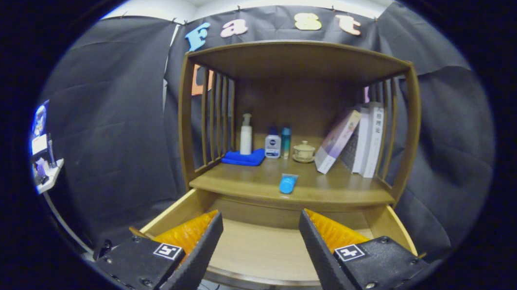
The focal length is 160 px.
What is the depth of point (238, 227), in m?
0.351
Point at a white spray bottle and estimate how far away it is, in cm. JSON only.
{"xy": [247, 129], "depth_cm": 61.6}
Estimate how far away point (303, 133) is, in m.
0.624
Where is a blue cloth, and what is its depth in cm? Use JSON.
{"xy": [233, 158], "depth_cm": 54.9}
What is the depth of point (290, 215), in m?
0.408
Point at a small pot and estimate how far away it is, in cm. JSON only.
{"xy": [302, 150], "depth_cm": 55.6}
